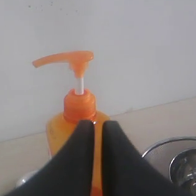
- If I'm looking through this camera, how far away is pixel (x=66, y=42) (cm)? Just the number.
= 60.1
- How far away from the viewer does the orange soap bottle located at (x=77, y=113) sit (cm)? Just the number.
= 32.8
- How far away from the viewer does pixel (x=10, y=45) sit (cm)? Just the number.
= 56.7
